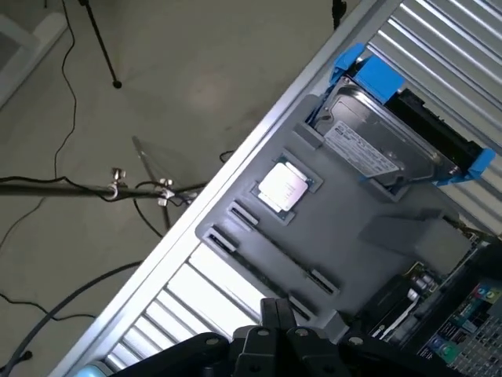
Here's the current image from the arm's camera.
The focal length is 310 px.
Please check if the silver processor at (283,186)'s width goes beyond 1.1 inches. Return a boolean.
True
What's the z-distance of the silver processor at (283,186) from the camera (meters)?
Around 0.330 meters.
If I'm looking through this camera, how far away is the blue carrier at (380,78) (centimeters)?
About 19.2 centimeters.
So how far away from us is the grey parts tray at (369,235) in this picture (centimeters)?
It's roughly 31.8 centimeters from the lens.
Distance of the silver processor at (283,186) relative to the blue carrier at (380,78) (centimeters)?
Estimated: 16.0 centimeters.
